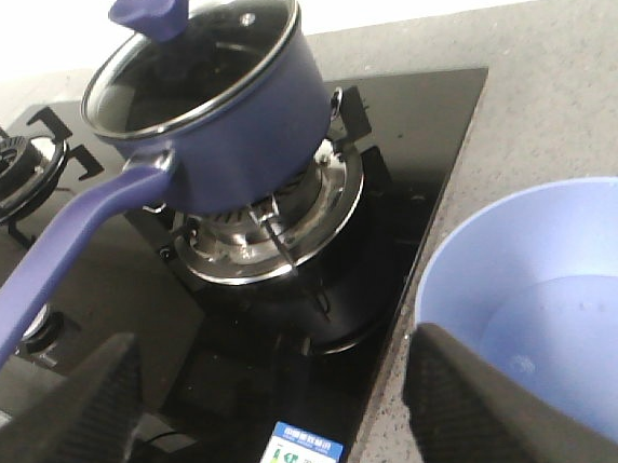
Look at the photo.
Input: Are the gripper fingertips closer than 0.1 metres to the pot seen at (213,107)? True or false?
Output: false
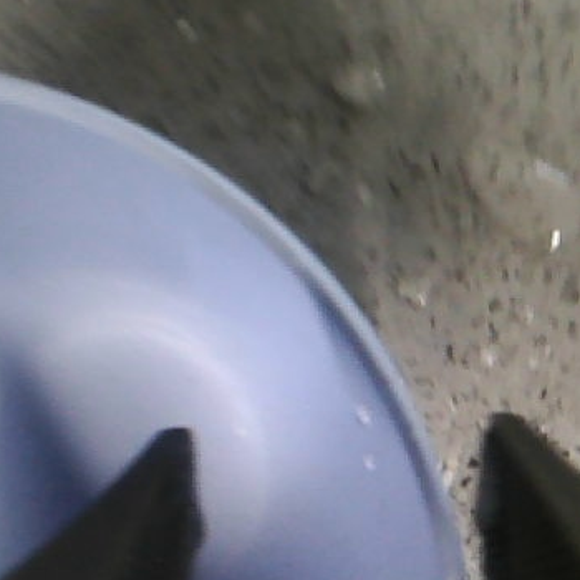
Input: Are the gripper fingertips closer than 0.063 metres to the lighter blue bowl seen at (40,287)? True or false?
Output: false
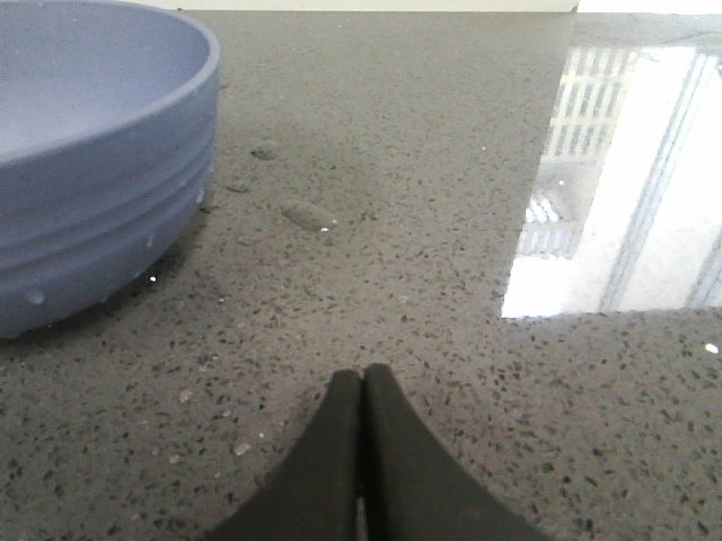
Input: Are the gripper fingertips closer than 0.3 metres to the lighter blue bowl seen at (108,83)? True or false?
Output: true
